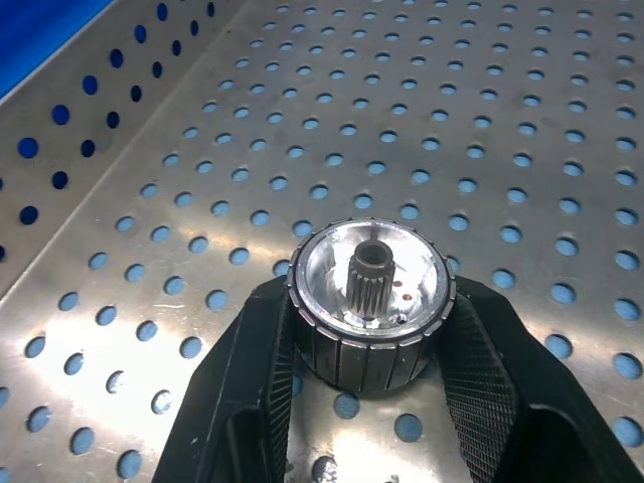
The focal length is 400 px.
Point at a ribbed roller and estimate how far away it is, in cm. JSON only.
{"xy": [367, 292], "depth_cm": 8.2}
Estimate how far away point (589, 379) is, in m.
0.10
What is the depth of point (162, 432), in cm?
9.8
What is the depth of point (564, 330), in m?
0.11
